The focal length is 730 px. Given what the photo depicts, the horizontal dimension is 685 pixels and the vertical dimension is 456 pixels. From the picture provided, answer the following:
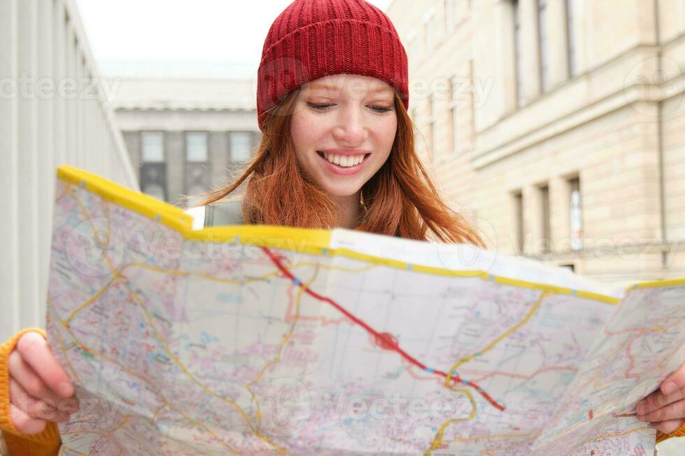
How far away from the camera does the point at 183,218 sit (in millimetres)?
628

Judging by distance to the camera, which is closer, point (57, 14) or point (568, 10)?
point (57, 14)

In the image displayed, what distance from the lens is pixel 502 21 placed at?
2560 cm

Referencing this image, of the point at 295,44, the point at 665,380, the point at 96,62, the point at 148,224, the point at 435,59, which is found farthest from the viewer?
the point at 435,59

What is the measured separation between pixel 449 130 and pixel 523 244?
878cm

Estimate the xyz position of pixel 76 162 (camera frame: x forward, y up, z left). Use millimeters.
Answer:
(9893, 884, 3581)

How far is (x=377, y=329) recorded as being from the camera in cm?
69

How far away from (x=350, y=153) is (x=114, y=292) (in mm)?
832

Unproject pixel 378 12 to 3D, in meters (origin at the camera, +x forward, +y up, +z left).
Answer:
(1.64, 0.47, -0.08)

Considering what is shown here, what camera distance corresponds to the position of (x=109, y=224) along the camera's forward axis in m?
0.66

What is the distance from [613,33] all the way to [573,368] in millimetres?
20713

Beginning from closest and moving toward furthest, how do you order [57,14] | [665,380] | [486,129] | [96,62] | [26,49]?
[665,380] < [26,49] < [57,14] < [96,62] < [486,129]

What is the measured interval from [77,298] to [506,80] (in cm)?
2571

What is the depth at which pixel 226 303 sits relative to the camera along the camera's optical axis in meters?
0.67

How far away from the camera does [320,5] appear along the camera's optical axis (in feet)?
5.17

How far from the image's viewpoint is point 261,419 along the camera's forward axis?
74 centimetres

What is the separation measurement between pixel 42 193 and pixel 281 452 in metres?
7.48

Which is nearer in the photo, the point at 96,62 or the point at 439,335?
the point at 439,335

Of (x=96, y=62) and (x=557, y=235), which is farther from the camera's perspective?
(x=557, y=235)

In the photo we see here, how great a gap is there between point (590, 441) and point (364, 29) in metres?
0.94

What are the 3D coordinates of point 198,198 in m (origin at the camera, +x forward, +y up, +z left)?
(1.72, 0.07, 0.34)

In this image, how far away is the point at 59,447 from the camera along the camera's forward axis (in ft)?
3.30

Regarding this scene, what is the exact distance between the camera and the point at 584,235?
2066cm
